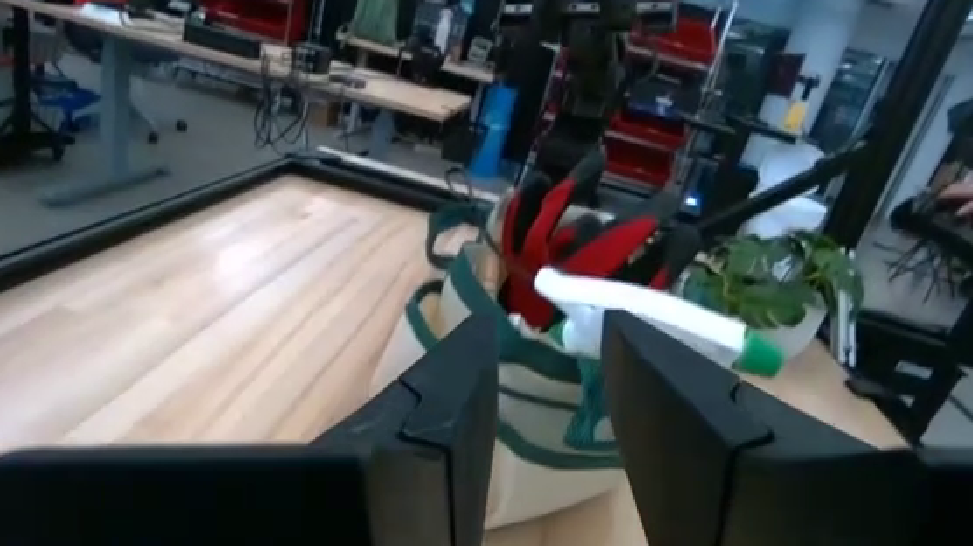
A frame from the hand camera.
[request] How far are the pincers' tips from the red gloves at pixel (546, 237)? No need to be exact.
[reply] 9 inches.
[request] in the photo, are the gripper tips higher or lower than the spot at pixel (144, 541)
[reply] The gripper tips are higher in the photo.
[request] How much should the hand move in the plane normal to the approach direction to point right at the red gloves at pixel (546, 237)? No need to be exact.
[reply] Right 1 inch, down 2 inches.
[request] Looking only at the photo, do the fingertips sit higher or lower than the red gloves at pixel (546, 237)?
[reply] The fingertips are lower in the photo.
